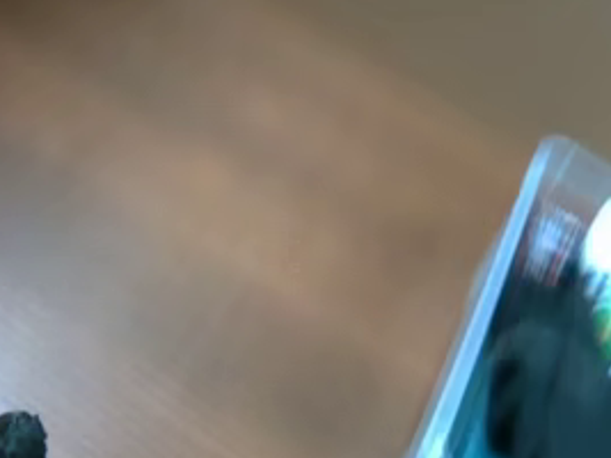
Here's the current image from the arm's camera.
For the log: distance between the surface at (188,445) and the surface at (28,378)?
Roughly 4.5 in

Which one is less deep in the scene, the surface at (287,285) or the surface at (509,289)?
The surface at (509,289)

Which is at a greater distance from the camera, the surface at (593,227) or the surface at (28,378)?
The surface at (593,227)

What is the true 3D distance from the surface at (72,10) to the surface at (593,227)?
Roughly 22.9 in

